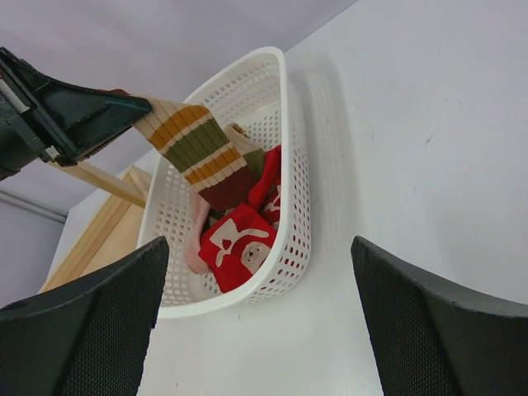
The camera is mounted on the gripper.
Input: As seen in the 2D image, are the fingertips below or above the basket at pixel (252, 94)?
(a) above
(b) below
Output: (b) below
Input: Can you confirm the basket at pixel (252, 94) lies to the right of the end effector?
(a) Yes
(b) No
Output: (b) No
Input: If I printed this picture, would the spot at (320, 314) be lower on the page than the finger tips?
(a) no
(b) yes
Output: (b) yes
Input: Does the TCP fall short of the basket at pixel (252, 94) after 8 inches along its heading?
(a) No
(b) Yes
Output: (b) Yes
